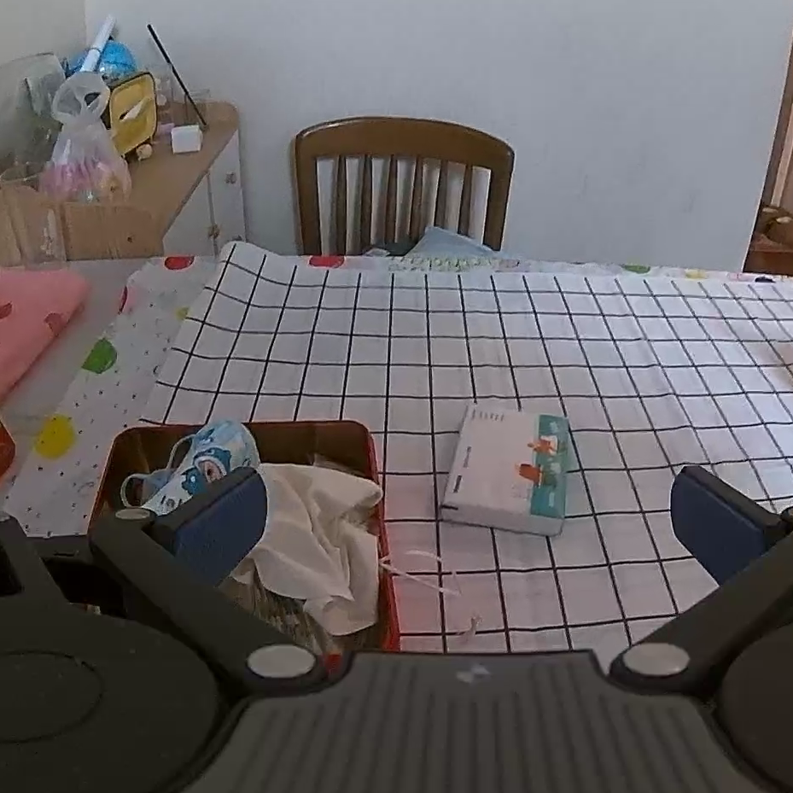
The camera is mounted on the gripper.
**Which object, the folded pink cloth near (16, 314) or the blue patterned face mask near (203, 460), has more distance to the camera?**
the folded pink cloth

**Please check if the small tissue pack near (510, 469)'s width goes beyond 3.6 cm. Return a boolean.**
true

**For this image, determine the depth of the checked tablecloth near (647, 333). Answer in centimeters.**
66.7 cm

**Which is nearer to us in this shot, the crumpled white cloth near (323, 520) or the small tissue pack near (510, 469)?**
the crumpled white cloth

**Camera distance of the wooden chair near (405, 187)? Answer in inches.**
52.3 in

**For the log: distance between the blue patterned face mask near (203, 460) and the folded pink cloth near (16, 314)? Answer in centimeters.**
42.3 cm

